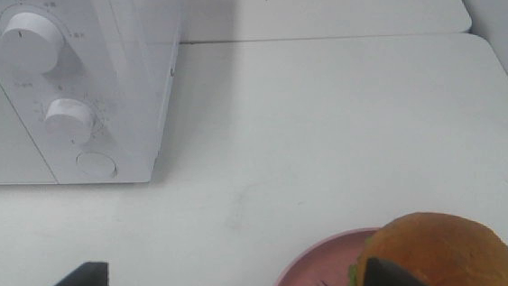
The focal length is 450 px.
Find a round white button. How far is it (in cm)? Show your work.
Position in the image: (96, 165)
Endpoints: (78, 165), (115, 165)
Span in the image = 115 − 78 = 37 px
Real span ≈ 3.4 cm
Distance = focal length × real span ÷ span in the image = 450 × 3.4 ÷ 37 = 41.4 cm
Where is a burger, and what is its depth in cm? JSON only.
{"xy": [449, 252], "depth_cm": 26.7}
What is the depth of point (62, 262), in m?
0.400
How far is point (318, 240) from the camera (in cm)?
40.1
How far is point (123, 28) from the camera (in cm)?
34.4
